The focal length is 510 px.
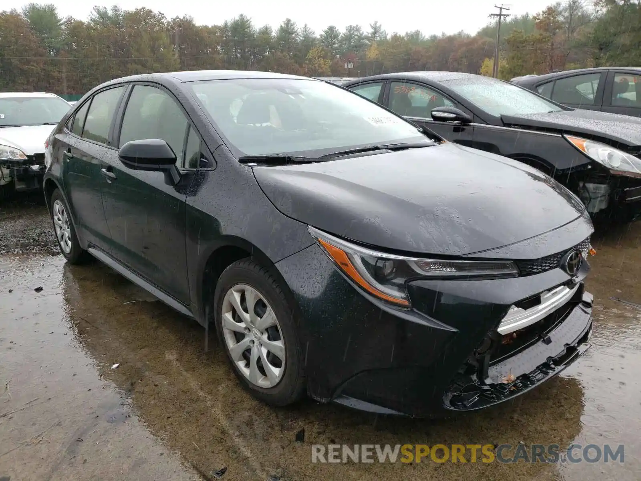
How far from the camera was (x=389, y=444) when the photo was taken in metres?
2.22

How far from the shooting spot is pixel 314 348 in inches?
80.7

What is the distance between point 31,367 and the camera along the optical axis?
291 cm

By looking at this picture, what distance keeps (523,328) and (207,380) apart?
5.34 feet

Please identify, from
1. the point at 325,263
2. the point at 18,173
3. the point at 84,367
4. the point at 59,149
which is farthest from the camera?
the point at 18,173

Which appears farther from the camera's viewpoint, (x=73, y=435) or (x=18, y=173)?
(x=18, y=173)

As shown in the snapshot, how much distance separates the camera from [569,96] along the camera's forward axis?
7.11 m

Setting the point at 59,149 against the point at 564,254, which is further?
the point at 59,149

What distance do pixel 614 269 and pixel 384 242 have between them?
3.08 metres

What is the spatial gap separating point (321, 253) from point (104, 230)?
2.21 m

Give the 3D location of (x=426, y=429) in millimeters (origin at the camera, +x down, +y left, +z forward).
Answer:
(848, -473, 2281)

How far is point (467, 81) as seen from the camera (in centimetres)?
558

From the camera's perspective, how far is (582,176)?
4.35 meters

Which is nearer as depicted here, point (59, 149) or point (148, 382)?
point (148, 382)

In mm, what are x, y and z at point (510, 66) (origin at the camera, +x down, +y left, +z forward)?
(-20972, -22907, 61469)

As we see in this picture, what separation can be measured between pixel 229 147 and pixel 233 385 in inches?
48.8

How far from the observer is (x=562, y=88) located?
7.17 m

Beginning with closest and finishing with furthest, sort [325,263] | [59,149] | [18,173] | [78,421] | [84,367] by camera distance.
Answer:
[325,263] → [78,421] → [84,367] → [59,149] → [18,173]

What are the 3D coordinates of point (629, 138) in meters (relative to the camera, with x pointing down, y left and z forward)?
(-0.91, -2.74, 4.52)

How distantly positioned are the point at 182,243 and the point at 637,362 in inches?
101

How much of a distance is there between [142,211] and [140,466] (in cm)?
146

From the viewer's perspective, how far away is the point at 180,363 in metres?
2.93

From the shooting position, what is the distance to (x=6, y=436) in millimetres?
2332
